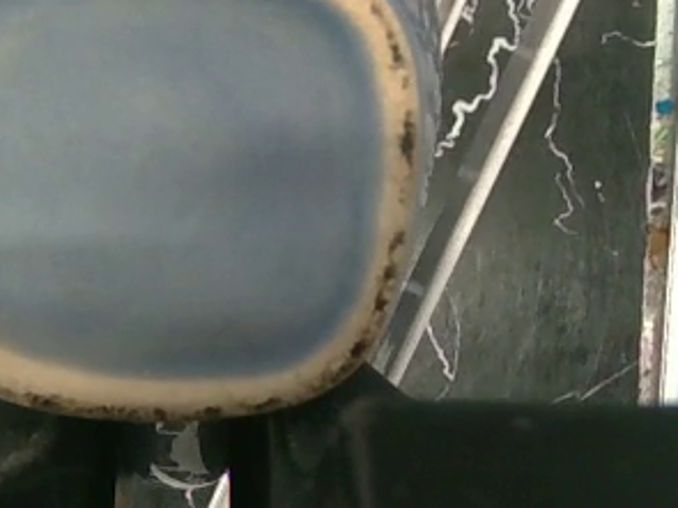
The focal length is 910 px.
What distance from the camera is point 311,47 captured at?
0.073 meters

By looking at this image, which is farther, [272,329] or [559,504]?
[272,329]

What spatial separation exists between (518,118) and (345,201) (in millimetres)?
54

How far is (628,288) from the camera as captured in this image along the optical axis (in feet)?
0.823

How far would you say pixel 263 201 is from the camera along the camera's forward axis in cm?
7.7

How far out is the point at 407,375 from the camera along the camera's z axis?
252 mm

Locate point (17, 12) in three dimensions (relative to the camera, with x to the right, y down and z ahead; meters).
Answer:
(-0.025, -0.019, 0.068)

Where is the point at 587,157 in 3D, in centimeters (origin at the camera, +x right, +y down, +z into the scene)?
(6.3, -2.5, 23.9)

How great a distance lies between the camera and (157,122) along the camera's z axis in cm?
7.3

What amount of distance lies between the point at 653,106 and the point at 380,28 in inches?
7.14

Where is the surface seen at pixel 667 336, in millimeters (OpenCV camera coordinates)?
(89, 22, 261)

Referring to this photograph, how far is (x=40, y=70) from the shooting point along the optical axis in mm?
70

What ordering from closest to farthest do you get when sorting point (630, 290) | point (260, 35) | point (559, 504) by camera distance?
point (559, 504), point (260, 35), point (630, 290)

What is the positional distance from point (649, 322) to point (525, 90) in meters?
0.150

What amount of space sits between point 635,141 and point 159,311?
7.39 inches

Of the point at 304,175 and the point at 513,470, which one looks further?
the point at 304,175

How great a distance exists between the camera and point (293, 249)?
0.079 meters

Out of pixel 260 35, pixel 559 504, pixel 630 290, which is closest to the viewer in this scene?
pixel 559 504

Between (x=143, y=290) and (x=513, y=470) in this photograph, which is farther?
(x=143, y=290)

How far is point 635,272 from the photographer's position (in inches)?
9.84

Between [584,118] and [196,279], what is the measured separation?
7.03 inches

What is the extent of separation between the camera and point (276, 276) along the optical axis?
3.13 inches
